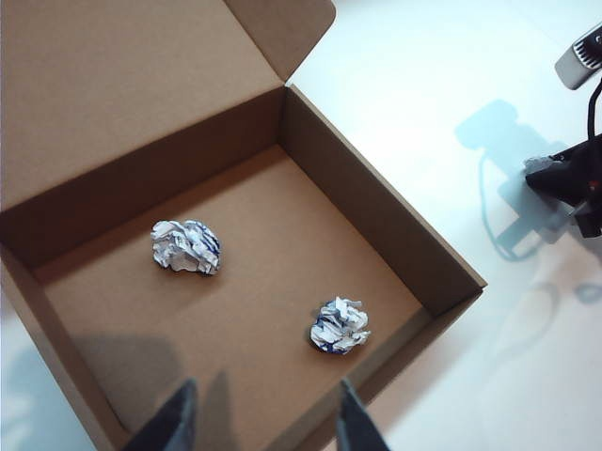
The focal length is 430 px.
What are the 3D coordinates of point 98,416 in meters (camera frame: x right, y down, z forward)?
(-0.097, 0.088, 0.198)

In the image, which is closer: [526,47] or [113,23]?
[113,23]

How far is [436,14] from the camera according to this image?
478 mm

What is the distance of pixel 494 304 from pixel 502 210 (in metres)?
0.088

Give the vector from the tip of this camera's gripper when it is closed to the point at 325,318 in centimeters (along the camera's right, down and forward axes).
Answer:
(2.0, 2.1, 17.5)

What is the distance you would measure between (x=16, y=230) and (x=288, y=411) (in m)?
0.187

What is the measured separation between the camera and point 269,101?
304mm

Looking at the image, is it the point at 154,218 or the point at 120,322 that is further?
the point at 154,218

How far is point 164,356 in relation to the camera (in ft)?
0.856

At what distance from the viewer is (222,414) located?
0.826ft

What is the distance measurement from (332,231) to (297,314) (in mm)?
70

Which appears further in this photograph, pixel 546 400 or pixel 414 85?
pixel 414 85

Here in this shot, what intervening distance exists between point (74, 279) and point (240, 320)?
10.8 centimetres

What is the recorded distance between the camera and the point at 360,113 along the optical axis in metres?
0.386

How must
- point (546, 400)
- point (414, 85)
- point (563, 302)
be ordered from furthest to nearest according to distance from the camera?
point (414, 85) > point (563, 302) > point (546, 400)

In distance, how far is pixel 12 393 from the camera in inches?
9.32

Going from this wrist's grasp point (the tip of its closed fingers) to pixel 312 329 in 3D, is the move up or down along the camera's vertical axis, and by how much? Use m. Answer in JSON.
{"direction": "down", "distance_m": 0.027}

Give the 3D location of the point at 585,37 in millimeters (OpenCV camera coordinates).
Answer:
(189, -130, 292)

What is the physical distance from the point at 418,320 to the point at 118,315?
0.198 m

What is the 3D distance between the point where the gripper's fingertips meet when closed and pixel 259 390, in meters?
0.179

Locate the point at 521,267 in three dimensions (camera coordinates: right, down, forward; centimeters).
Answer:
(16.9, 3.2, 34.0)

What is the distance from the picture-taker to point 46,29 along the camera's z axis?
26.4 cm

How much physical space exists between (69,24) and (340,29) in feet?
0.842

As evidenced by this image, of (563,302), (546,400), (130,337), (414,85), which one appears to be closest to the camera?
(130,337)

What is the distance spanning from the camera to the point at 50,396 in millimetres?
240

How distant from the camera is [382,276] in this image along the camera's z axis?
0.312 metres

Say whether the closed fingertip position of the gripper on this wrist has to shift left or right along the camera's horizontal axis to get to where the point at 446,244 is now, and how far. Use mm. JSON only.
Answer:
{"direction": "right", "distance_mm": 94}
